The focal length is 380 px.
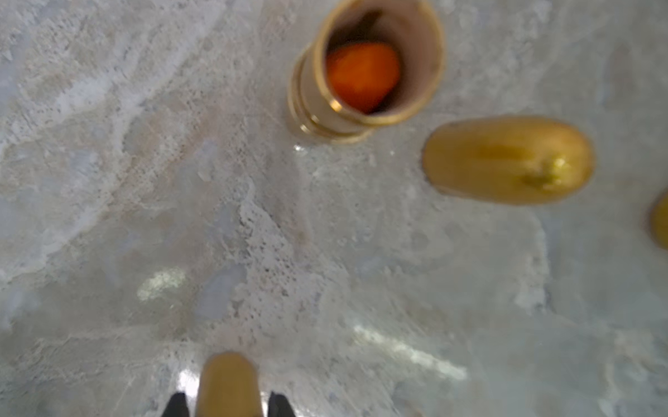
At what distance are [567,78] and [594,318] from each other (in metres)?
0.063

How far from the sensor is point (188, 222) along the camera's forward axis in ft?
0.345

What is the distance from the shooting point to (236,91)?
10.3 cm

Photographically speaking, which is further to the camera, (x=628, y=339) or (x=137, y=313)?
(x=628, y=339)

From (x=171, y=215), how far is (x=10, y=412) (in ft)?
0.279

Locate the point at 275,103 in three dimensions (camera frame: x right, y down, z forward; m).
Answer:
(-0.018, -0.028, 0.105)

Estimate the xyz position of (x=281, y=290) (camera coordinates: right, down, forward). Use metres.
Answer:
(-0.017, 0.023, 0.113)

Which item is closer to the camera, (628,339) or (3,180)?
(3,180)

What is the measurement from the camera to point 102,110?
9.6 cm

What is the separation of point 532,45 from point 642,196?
0.161 feet

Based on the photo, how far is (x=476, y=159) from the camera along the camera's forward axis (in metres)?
0.094

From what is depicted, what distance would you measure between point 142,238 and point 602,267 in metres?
0.132

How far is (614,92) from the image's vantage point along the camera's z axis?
12.2 centimetres

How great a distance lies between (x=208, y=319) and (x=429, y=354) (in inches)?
2.64

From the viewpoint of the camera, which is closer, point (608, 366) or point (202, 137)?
point (202, 137)

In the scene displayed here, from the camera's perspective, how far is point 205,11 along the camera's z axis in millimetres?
98

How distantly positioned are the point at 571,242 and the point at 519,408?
1.89 inches

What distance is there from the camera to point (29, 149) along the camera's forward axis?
9.3 cm

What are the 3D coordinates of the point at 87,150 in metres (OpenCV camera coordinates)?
(-0.073, -0.016, 0.097)

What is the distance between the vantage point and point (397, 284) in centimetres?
11.9

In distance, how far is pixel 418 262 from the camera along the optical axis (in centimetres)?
11.9
